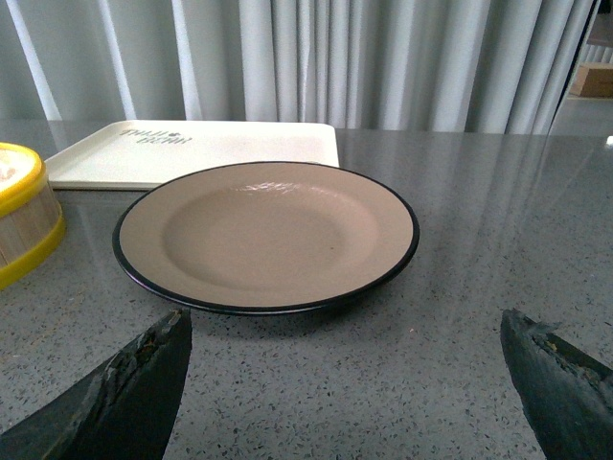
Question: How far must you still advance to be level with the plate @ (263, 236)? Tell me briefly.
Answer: The plate is 8.1in ahead.

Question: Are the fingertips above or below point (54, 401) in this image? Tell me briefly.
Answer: The fingertips appear above point (54, 401) in the image.

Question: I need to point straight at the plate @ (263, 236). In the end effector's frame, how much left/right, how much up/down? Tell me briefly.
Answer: Shift 1.8in left and 3.7in down.

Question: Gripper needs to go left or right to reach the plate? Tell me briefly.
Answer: Left for the plate.

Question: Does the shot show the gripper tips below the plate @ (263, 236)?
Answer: Yes.

